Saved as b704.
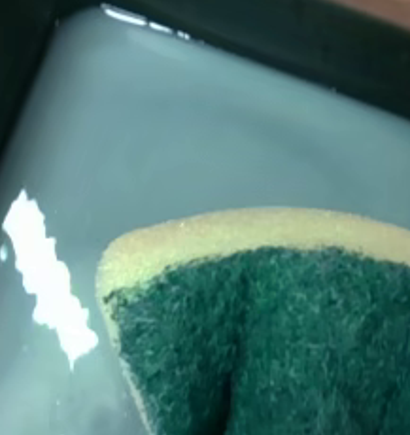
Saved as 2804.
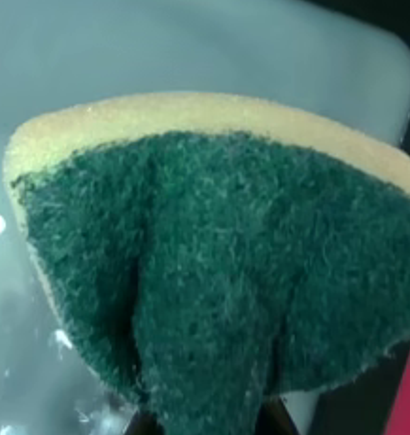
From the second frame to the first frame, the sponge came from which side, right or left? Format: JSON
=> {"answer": "left"}
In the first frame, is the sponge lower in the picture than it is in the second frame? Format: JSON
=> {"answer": "yes"}
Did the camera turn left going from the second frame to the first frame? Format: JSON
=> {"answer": "yes"}
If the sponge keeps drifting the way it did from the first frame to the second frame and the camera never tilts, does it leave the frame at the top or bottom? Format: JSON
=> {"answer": "top"}
